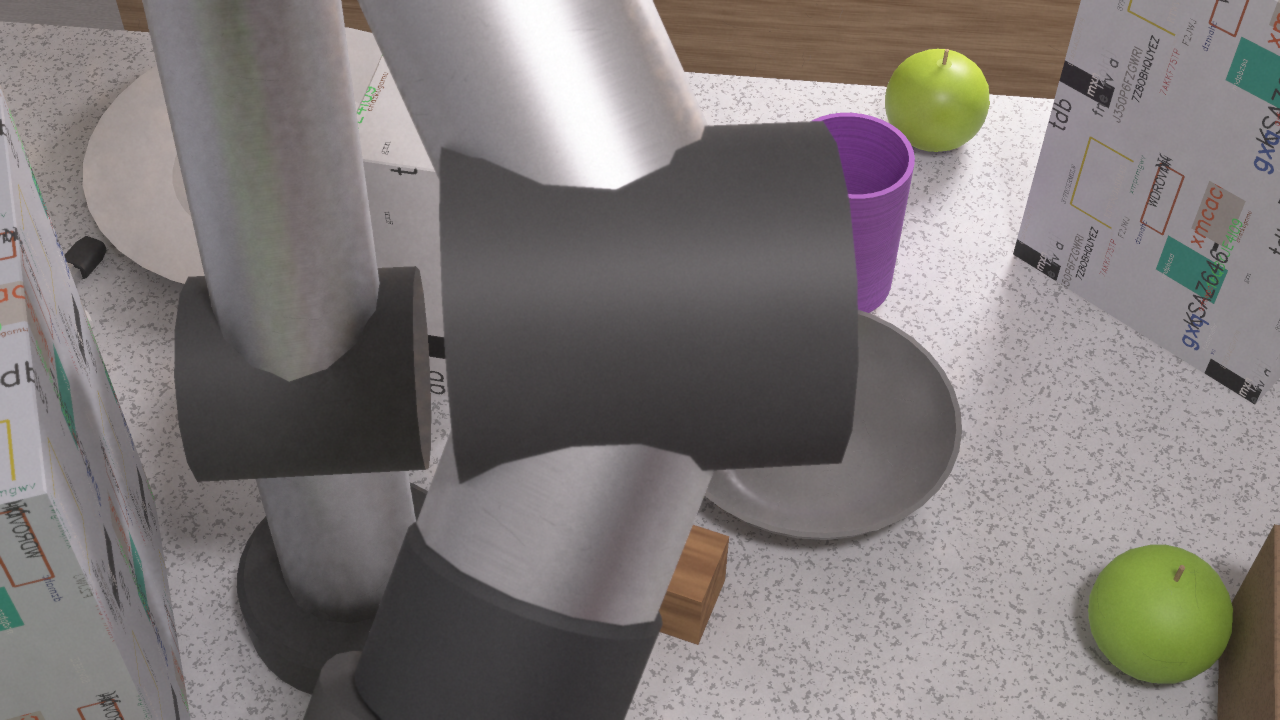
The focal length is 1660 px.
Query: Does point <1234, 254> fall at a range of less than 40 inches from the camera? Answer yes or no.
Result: Yes.
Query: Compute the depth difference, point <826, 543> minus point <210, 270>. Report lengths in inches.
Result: Roughly 8.8 inches.
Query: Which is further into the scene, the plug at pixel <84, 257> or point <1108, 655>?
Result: The plug at pixel <84, 257>.
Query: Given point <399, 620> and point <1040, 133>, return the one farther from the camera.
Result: Point <1040, 133>.
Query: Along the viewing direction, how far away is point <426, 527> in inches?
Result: Roughly 15.7 inches.
